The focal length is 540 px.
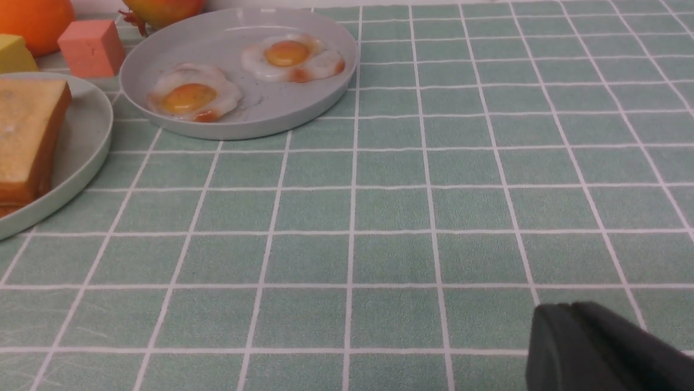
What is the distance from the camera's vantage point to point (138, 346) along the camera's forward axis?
0.272 meters

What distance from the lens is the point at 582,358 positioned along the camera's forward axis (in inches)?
3.53

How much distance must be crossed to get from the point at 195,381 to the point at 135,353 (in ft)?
0.122

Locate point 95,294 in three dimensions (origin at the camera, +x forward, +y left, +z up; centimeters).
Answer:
(29.9, 13.7, -5.4)

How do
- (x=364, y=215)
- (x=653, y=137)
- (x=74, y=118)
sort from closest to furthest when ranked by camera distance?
(x=364, y=215) → (x=653, y=137) → (x=74, y=118)

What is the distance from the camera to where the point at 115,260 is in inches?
12.45

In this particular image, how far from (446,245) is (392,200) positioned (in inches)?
1.91

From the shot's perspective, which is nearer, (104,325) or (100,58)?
(104,325)

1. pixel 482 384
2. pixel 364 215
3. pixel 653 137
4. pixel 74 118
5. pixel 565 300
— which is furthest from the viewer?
pixel 74 118

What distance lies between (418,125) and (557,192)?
0.112 m

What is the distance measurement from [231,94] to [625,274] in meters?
0.303

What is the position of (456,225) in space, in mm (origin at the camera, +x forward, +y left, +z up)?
(320, -64, -17)

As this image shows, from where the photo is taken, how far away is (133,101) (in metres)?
0.407

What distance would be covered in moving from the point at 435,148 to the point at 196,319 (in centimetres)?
19.4

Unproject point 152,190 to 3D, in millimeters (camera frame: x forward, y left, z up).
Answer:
(362, 128, 3)

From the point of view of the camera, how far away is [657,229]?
1.005ft

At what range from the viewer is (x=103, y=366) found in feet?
0.867

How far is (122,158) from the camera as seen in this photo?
1.284ft

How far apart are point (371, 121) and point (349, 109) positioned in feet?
0.078

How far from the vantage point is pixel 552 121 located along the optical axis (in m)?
0.392

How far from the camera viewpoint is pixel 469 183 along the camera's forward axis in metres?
0.347

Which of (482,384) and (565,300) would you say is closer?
(482,384)

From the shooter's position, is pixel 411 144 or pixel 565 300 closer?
pixel 565 300
